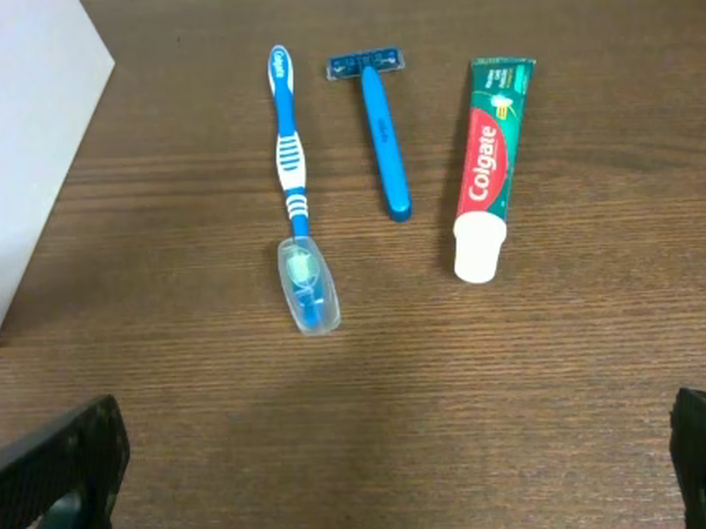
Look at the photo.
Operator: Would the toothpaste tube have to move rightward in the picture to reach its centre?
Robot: no
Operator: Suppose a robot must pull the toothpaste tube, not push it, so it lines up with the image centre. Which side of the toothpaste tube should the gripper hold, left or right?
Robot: left
